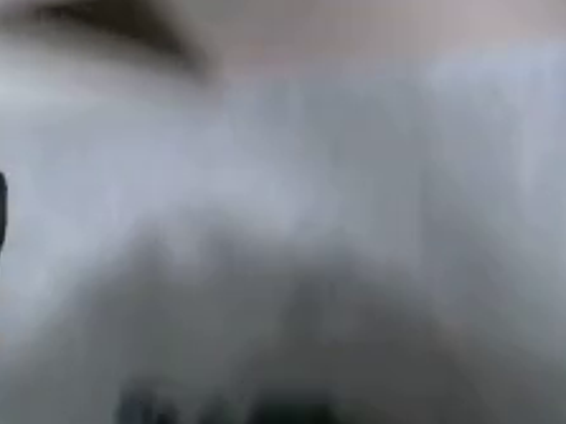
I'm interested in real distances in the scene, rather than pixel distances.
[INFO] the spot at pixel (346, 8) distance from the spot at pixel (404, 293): 243 millimeters
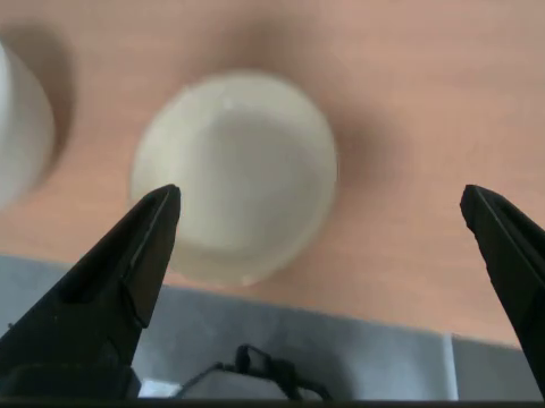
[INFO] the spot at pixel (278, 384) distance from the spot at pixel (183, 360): 263 millimeters
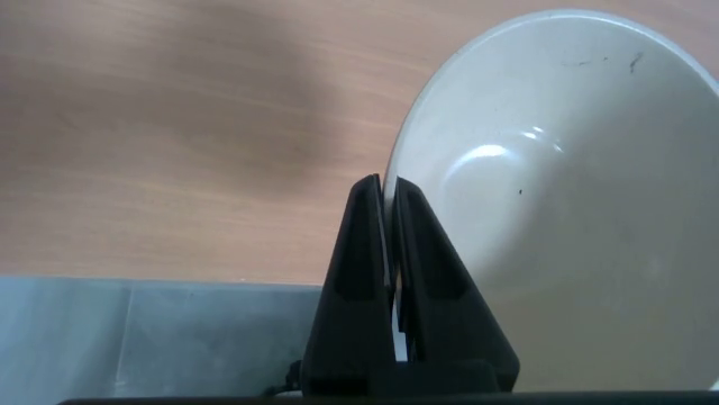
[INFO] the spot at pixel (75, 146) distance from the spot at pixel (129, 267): 76 millimeters
